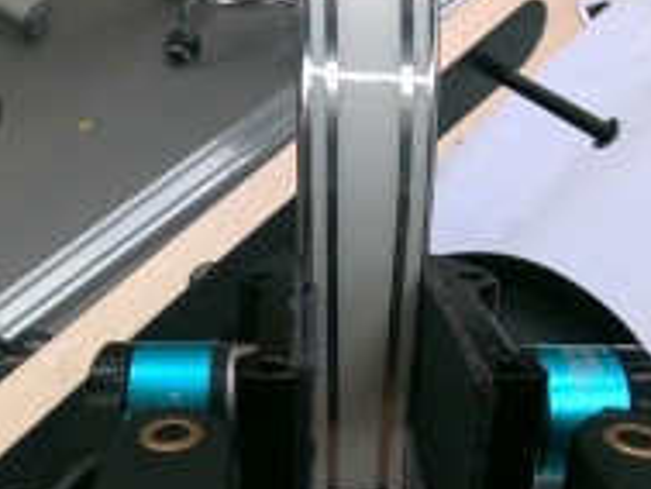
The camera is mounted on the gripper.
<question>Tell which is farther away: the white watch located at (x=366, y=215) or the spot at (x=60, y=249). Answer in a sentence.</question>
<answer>As for the white watch located at (x=366, y=215) and the spot at (x=60, y=249), the farther away is the spot at (x=60, y=249).</answer>
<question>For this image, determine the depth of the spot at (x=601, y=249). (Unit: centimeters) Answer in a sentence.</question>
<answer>The depth of the spot at (x=601, y=249) is 39.4 centimeters.</answer>
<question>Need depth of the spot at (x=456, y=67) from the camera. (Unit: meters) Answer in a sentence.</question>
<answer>From the lens, the spot at (x=456, y=67) is about 0.208 meters away.</answer>
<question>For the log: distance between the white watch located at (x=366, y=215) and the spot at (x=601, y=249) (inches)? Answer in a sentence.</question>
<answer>Taking depth into account, the white watch located at (x=366, y=215) and the spot at (x=601, y=249) are 13.1 inches apart.</answer>
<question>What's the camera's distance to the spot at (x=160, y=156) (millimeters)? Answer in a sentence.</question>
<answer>The z-distance from the camera to the spot at (x=160, y=156) is 1267 millimeters.</answer>
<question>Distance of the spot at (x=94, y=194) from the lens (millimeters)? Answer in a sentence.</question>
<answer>The spot at (x=94, y=194) appears at a camera distance of 1236 millimeters.</answer>
